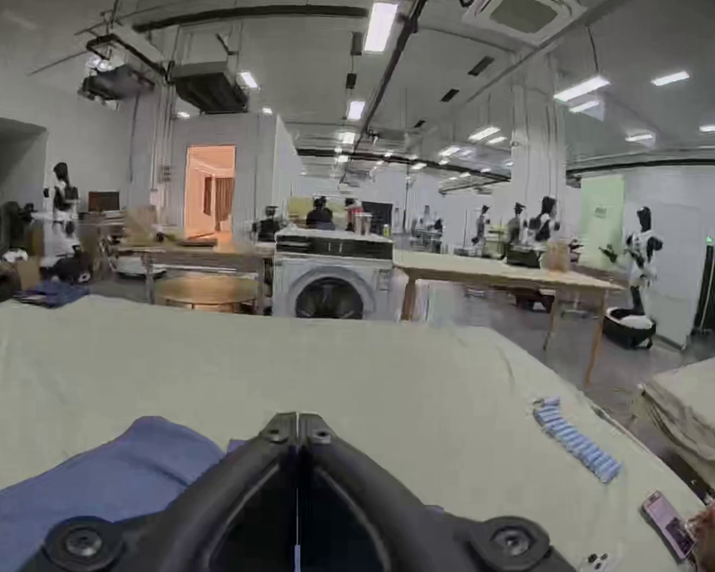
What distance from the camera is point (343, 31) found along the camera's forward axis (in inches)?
204.82

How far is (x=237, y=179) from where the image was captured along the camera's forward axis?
5.818 metres

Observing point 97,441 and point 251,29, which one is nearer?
point 97,441

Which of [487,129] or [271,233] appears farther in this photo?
[487,129]

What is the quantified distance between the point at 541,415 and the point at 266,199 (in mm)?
6275

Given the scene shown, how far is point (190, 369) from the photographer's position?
0.621m

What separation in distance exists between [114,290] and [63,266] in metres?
0.727

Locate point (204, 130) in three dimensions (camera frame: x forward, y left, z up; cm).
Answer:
(542.8, 310.9, 332.2)

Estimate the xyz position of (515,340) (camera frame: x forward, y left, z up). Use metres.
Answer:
(2.824, -1.571, -0.532)

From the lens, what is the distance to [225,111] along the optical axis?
5.388 meters

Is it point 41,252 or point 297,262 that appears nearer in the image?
point 297,262

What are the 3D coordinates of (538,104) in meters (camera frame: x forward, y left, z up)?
(5.303, -4.118, 3.765)

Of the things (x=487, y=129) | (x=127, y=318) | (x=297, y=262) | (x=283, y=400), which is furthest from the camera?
(x=487, y=129)

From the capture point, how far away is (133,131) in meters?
4.534

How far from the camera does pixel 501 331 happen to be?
10.184 ft

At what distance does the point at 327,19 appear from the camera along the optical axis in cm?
473.4

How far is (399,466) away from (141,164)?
664.6cm

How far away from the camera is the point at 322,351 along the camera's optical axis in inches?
32.92

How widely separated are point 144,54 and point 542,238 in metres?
6.213

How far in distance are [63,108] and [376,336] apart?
19.200 feet

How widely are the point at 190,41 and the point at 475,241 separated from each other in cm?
746.2

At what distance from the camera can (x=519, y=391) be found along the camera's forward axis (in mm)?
705

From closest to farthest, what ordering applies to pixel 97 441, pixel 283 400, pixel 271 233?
pixel 97 441 → pixel 283 400 → pixel 271 233
